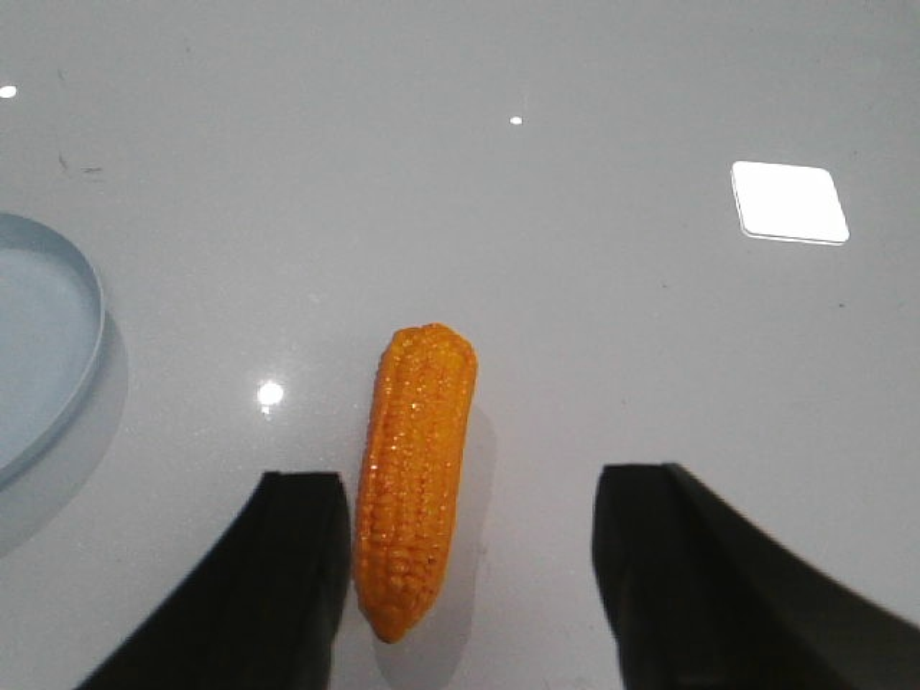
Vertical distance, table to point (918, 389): 0 mm.
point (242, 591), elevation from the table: 215 mm.
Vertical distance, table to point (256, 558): 212 mm.
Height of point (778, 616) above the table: 226 mm.
